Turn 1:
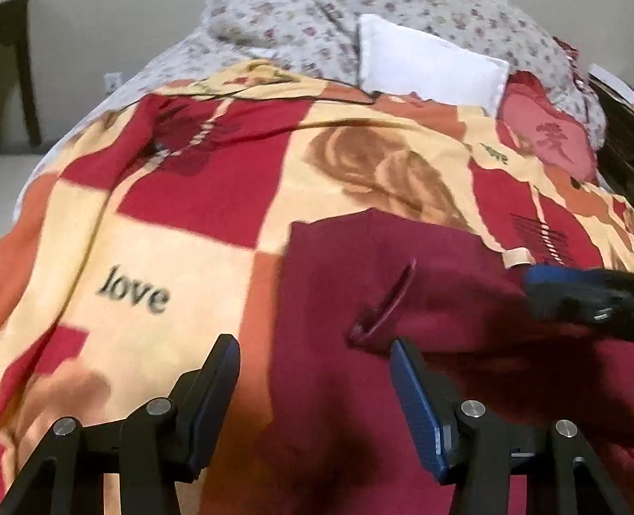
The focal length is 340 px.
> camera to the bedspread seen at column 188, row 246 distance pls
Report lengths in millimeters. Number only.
229
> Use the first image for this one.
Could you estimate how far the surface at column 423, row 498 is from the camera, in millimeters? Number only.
160
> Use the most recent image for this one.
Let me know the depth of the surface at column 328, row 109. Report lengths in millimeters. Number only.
380
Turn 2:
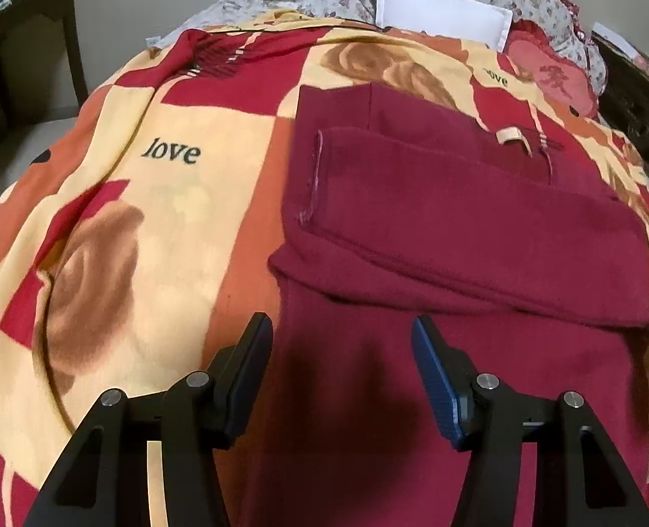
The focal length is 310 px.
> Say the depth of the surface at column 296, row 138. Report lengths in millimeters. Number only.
207
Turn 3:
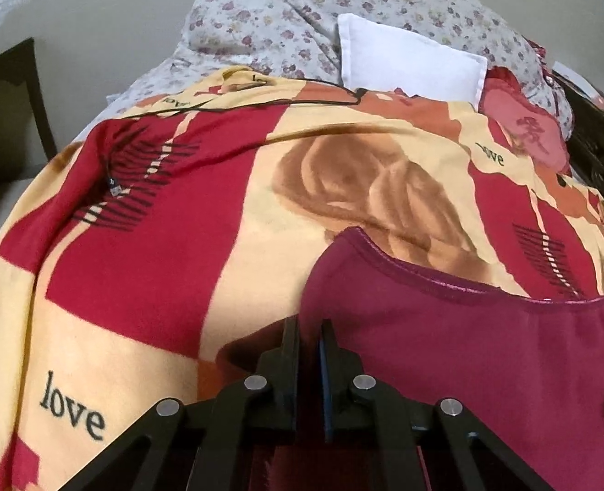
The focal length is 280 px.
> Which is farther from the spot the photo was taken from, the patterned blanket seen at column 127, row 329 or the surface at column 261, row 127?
surface at column 261, row 127
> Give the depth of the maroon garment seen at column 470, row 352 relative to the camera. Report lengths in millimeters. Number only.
127
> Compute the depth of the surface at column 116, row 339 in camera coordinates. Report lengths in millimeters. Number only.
124
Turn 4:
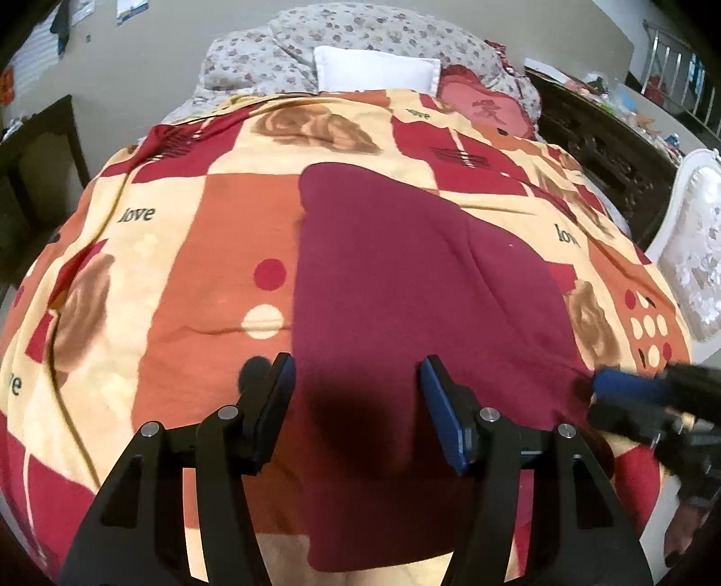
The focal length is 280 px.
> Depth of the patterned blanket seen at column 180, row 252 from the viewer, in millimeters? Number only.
209
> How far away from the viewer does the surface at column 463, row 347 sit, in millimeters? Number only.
134
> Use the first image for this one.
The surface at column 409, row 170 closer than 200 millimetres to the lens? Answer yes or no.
no
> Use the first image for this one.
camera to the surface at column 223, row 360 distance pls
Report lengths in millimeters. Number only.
98
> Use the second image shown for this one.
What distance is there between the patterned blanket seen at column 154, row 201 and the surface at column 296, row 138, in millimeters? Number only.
110
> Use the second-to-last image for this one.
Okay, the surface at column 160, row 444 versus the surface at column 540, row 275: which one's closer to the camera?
surface at column 160, row 444
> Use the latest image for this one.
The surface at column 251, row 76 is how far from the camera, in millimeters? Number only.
635
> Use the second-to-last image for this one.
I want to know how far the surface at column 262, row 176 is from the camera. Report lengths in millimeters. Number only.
214
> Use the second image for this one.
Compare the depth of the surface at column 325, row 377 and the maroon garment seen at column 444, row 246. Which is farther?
maroon garment seen at column 444, row 246
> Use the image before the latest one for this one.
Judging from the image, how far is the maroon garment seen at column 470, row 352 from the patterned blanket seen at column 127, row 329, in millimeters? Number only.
189
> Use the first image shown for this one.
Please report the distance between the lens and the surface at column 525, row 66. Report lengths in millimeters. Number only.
724
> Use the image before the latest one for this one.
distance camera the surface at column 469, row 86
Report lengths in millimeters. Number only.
547
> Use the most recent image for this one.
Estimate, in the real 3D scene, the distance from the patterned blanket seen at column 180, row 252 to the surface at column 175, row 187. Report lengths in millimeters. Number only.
99
